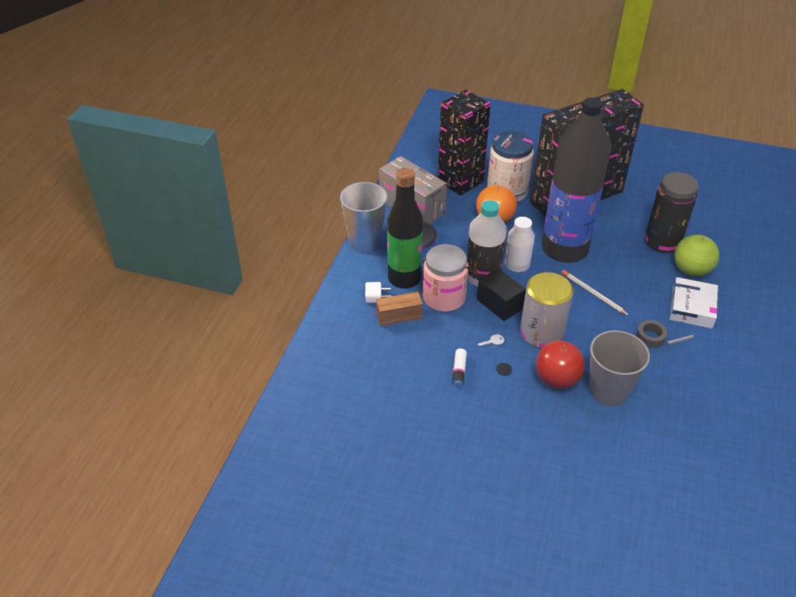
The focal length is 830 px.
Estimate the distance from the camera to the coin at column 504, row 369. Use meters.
1.35

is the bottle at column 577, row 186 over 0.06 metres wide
yes

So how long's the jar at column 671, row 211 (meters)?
0.15

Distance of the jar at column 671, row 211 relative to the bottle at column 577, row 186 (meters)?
0.20

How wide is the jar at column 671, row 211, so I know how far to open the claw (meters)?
0.07

